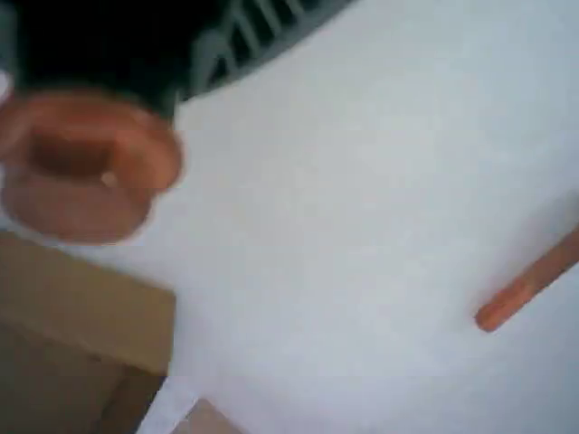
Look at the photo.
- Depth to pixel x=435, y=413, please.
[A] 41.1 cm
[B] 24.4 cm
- [B]
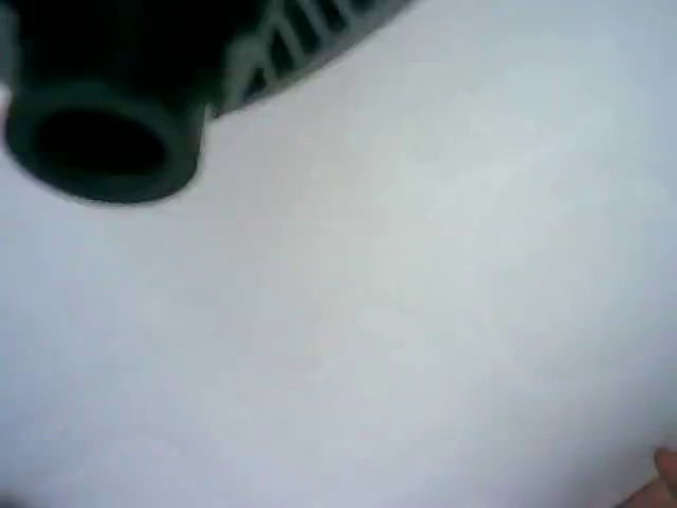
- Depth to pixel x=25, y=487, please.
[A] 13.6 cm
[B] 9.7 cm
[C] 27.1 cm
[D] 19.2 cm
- [D]
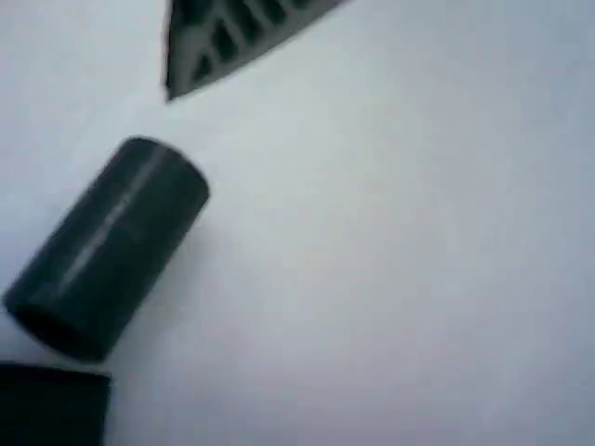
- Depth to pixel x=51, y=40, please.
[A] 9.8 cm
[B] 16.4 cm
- [B]
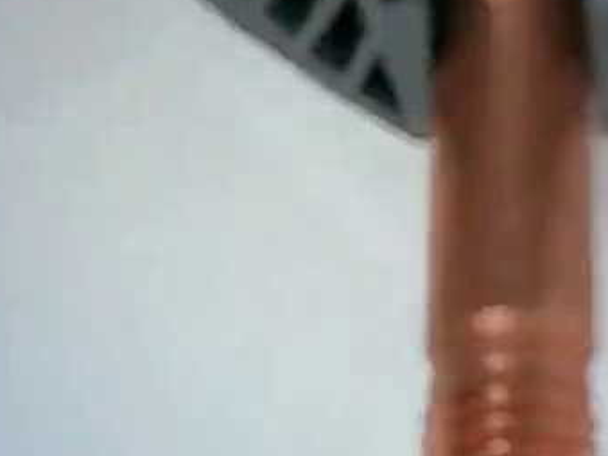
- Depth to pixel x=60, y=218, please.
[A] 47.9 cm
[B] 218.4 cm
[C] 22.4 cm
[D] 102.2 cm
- [C]
